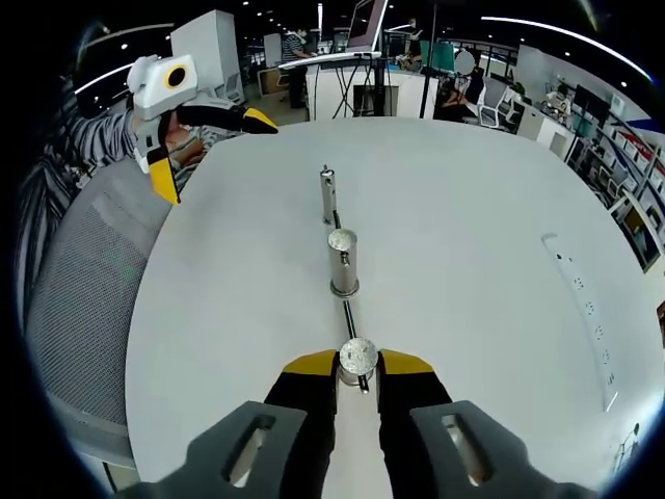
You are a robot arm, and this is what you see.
farther target (pixel column 331, row 285, pixel column 301, row 212): Pixel column 301, row 212
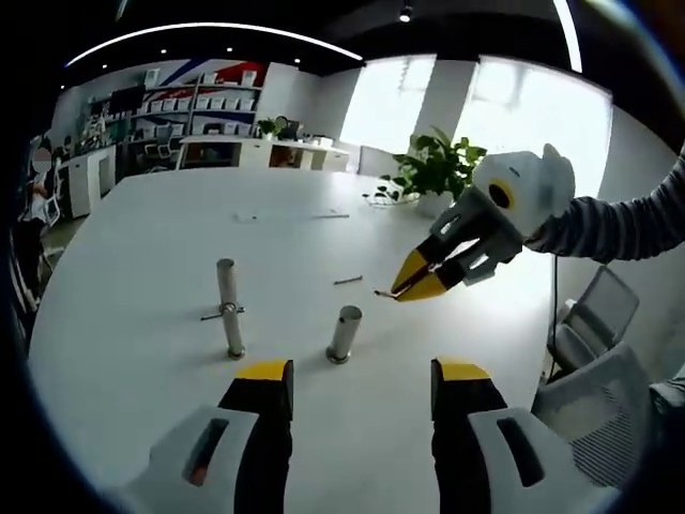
farther target (pixel column 247, row 212, pixel column 228, row 422): Pixel column 247, row 212
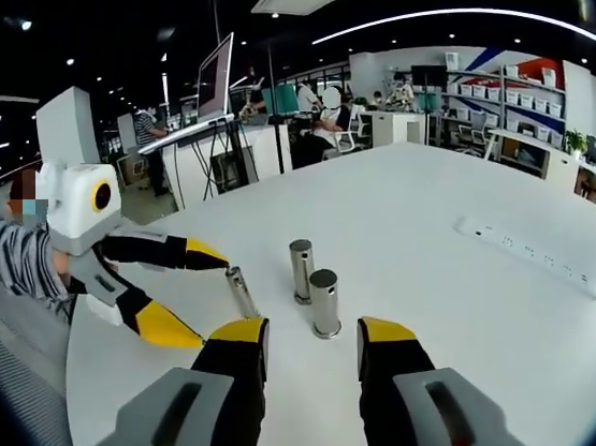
farther target (pixel column 330, row 166, pixel column 348, row 58): Pixel column 348, row 58
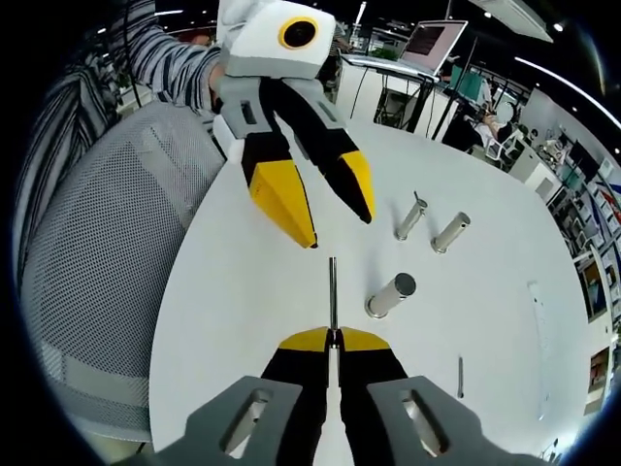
farther target (pixel column 436, row 170, pixel column 344, row 225): Pixel column 436, row 170
